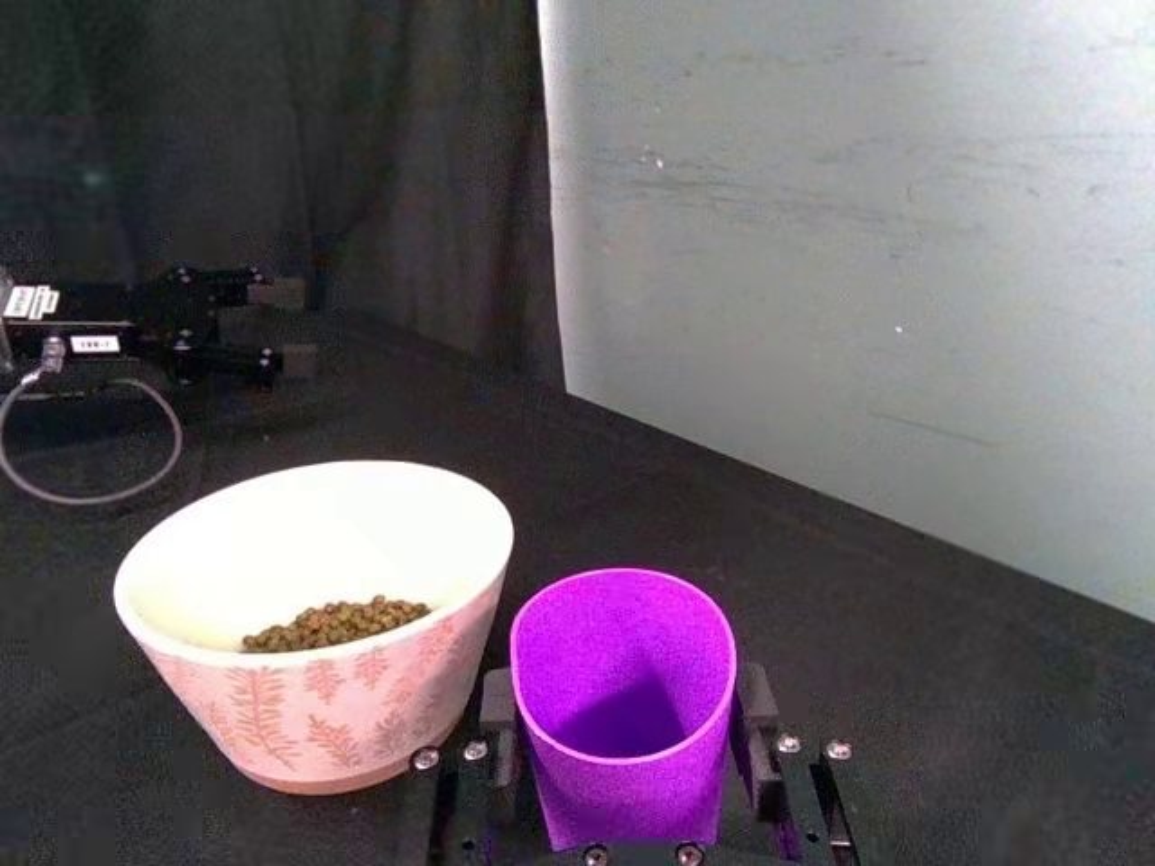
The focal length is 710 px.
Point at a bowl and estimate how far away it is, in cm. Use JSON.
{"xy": [331, 720], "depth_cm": 21.3}
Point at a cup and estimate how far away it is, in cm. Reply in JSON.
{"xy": [623, 657], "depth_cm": 17.3}
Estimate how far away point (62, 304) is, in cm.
37.7
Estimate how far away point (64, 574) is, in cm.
36.7
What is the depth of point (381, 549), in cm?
31.7
